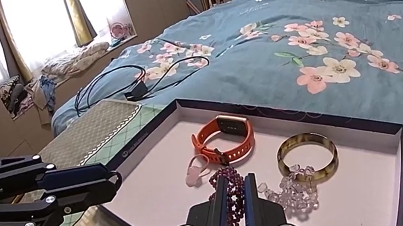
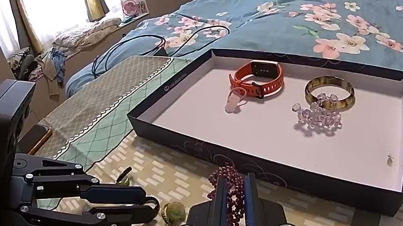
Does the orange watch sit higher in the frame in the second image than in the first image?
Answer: yes
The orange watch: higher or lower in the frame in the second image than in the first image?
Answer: higher
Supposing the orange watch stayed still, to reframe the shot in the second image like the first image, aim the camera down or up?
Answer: up
